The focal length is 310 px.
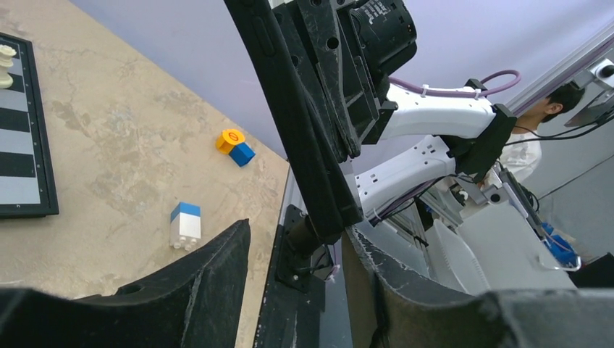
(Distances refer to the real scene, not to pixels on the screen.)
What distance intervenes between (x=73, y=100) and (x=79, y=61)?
0.110 meters

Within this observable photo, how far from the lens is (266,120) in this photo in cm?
79.2

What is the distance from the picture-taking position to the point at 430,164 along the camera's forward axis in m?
0.505

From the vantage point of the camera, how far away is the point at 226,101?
767mm

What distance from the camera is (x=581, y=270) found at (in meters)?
2.093

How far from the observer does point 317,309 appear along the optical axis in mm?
545

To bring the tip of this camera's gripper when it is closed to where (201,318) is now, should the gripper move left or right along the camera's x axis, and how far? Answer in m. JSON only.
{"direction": "left", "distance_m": 0.020}

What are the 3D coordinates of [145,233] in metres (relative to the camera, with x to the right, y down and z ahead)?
(-0.228, 0.078, 0.425)

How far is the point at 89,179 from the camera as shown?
16.54 inches

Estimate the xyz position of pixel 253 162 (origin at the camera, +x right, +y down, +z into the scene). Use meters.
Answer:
(-0.133, -0.033, 0.714)

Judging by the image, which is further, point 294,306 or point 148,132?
point 148,132

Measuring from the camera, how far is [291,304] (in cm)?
51.1

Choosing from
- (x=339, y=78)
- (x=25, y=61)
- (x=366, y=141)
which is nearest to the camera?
(x=339, y=78)

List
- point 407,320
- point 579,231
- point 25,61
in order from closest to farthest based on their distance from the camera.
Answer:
point 407,320 < point 25,61 < point 579,231

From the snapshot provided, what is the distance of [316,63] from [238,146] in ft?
1.600

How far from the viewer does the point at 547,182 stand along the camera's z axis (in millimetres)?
2738

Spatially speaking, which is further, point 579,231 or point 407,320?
point 579,231

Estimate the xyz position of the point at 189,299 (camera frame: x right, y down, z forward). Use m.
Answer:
(-0.028, 0.028, 0.072)

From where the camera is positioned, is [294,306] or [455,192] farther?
[455,192]

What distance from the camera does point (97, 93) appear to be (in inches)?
20.73

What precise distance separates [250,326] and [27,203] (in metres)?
0.310

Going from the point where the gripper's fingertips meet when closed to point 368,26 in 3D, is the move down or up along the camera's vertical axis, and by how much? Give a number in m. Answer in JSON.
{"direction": "up", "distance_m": 0.162}

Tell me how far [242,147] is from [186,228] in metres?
0.266

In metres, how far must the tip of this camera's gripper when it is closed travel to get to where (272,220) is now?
0.493

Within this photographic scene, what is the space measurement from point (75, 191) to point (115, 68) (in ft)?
1.026

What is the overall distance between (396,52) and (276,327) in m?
0.408

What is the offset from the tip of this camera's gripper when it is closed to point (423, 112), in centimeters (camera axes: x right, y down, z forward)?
(15.0, -10.5, 24.6)
